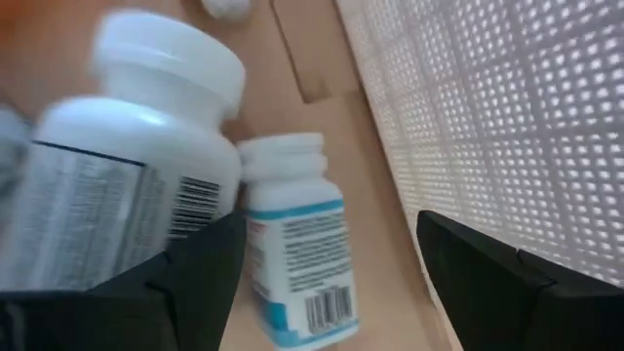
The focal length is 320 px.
the pill bottles at (292, 229) horizontal offset from tool tip ... 2 cm left
